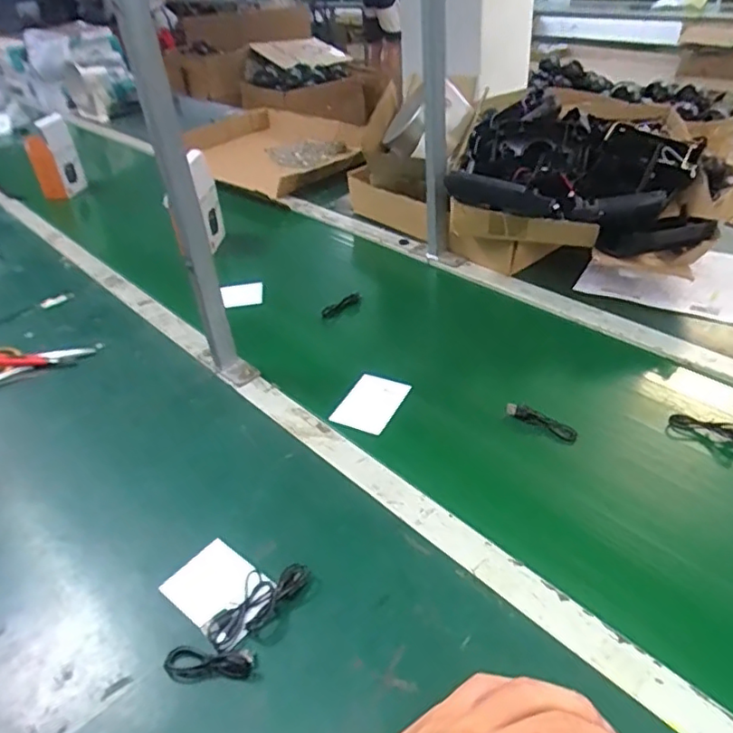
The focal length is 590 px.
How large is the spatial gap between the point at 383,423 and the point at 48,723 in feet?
1.41

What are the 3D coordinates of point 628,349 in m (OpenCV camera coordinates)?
(0.346, -0.022, 0.780)

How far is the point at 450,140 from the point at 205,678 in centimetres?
88.1

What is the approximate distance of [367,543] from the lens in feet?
1.88

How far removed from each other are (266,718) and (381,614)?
121mm

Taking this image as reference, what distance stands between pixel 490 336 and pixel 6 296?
0.93 m

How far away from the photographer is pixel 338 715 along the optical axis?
1.516 feet

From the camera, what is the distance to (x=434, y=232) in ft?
3.33

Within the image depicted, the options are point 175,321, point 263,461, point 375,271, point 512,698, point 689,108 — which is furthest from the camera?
point 689,108

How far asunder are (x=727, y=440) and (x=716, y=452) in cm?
1.8

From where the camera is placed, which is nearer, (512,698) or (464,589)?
(512,698)

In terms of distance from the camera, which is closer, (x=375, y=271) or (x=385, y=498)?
(x=385, y=498)

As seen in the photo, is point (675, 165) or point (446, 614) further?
point (675, 165)

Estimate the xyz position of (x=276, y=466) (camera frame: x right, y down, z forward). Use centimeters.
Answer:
(-10.1, 11.2, 66.1)

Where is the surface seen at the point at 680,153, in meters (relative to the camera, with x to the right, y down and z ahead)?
(0.508, -0.345, 0.958)

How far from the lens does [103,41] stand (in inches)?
82.01

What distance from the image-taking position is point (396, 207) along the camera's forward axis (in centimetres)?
120.5

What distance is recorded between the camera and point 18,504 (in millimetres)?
650

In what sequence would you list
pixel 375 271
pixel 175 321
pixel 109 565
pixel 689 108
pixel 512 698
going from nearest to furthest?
pixel 512 698 < pixel 109 565 < pixel 175 321 < pixel 375 271 < pixel 689 108

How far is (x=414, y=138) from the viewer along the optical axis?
1.05m

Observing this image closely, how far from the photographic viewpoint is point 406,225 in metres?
1.22

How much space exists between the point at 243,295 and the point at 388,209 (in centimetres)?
38.1

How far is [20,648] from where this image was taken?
506 millimetres
